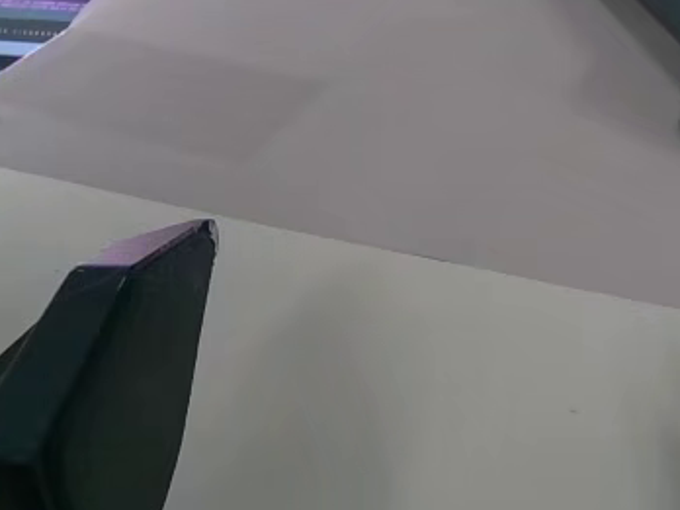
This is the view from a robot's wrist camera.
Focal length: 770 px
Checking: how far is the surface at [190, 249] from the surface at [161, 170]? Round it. ~9 centimeters
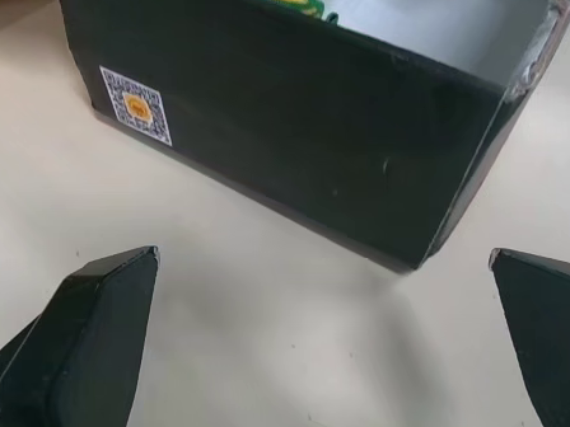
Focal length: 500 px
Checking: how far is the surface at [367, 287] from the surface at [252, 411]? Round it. ~5 centimeters
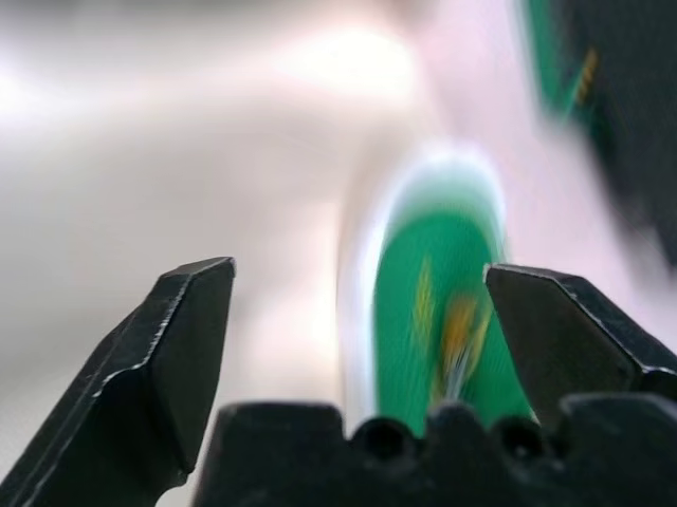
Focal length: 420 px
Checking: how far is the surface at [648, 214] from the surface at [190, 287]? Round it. ~30 centimeters
